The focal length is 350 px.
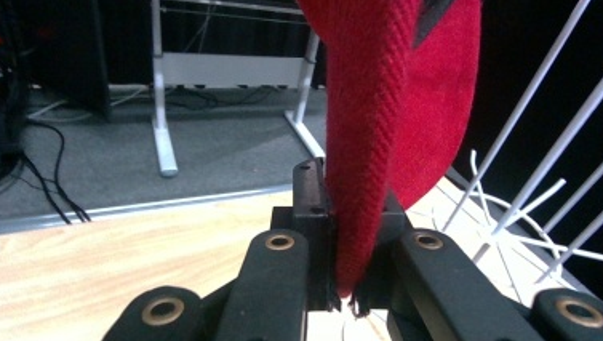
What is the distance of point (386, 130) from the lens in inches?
2.60

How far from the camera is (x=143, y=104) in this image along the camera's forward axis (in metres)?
1.87

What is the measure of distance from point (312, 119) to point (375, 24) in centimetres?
207.3

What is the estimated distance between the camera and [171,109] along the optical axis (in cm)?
189.0

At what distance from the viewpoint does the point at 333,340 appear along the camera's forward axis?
1.290ft

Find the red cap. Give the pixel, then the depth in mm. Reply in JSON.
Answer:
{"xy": [394, 104], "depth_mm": 64}

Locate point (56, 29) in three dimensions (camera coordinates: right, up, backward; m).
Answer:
(-0.964, 0.554, -1.364)

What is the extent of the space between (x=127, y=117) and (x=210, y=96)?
50.9 centimetres

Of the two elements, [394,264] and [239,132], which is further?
[239,132]

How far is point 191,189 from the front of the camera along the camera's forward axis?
4.658ft

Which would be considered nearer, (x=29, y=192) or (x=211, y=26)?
(x=29, y=192)

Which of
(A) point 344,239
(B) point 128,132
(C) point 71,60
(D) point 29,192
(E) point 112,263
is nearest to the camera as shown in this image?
(A) point 344,239

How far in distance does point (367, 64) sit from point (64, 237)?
0.49 m

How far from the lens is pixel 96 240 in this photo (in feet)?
1.44

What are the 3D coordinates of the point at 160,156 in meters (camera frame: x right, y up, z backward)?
(-0.609, 0.062, -1.499)

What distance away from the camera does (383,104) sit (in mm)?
64

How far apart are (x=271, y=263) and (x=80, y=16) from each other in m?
1.54

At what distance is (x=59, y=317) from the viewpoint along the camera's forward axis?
1.161 ft
